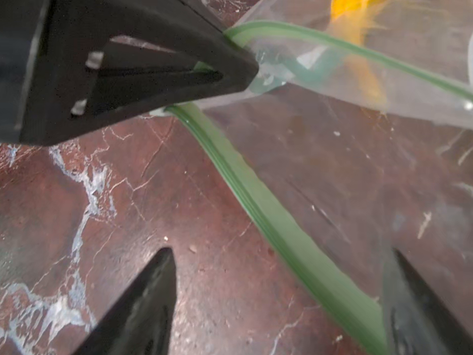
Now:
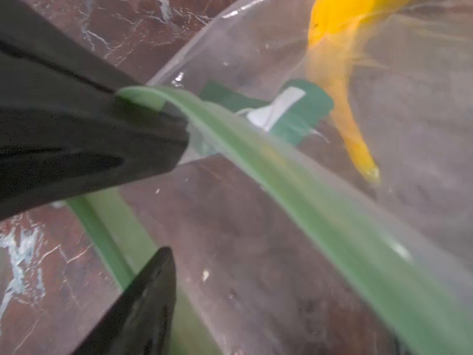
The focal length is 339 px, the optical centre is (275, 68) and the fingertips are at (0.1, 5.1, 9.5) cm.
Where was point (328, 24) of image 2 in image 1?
[346, 3]
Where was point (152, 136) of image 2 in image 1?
[241, 60]
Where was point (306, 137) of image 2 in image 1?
[332, 73]
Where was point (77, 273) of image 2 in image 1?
[142, 198]
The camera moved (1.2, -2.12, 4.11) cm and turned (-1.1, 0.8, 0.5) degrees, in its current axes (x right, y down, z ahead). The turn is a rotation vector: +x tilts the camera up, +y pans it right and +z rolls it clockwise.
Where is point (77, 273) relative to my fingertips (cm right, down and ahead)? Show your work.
Match in image 1: (142, 198)
Lens distortion: small
With the camera's turn undone = (142, 198) rotated by (1.1, -0.8, -0.5) degrees = (139, 192)
Parallax in y = 192 - 273 = -81 px
Pixels from centre = 192 - 68 = 124 px
Depth = (focal length * move down - pixels from centre * move ahead) / parallax = (339 * (-2.12) - 124 * 4.11) / (-81) = (-718.68 - 509.64) / (-81) = -1228.32 / (-81) = 15.2 cm
Right of the camera ≈ -8.9 cm
Down from the camera ≈ 8.6 cm
From the fingertips = (right, down, depth) - fingertips = (-8.9, 8.6, 15.2) - (0.1, 5.1, 9.5) = (-9.0, 3.5, 5.7) cm
Between the fingers? no
